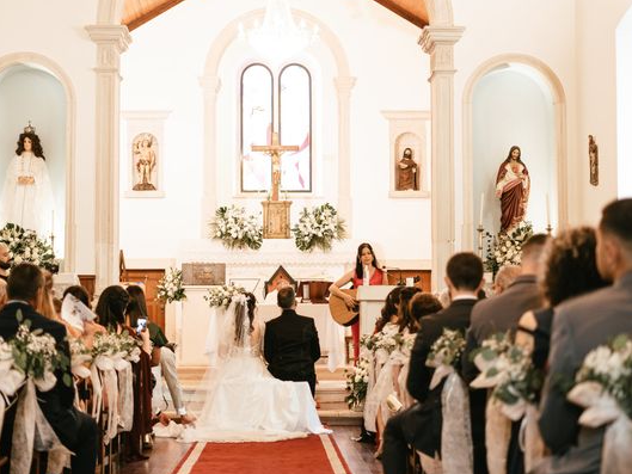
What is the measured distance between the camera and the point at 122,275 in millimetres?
16567

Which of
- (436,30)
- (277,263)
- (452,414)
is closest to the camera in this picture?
(452,414)

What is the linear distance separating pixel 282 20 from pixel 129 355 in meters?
9.58

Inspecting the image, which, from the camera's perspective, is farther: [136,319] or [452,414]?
[136,319]

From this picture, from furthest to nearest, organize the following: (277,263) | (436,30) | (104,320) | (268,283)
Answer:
(277,263) → (268,283) → (436,30) → (104,320)

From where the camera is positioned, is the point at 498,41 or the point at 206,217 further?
the point at 206,217

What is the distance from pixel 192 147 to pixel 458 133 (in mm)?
7223

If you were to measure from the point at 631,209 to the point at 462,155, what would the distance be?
8649 mm

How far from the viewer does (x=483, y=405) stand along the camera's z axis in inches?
182

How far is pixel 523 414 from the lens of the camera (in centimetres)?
363

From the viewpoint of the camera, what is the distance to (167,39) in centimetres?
1775

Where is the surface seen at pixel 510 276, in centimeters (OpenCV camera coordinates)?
(99, 20, 540)

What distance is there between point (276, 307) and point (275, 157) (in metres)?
4.34

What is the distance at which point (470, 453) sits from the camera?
4.61m

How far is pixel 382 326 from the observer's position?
8.44 meters

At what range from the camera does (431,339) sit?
15.9 feet

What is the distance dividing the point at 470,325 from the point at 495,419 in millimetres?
687

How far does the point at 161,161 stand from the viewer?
17.7m

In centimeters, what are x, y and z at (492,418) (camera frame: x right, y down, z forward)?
(67, 69, 400)

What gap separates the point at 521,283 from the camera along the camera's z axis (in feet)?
14.1

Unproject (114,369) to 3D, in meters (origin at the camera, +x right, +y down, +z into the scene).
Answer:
(-1.31, 0.86, 6.82)

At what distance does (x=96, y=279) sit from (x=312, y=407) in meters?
2.99

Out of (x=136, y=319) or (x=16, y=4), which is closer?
(x=136, y=319)
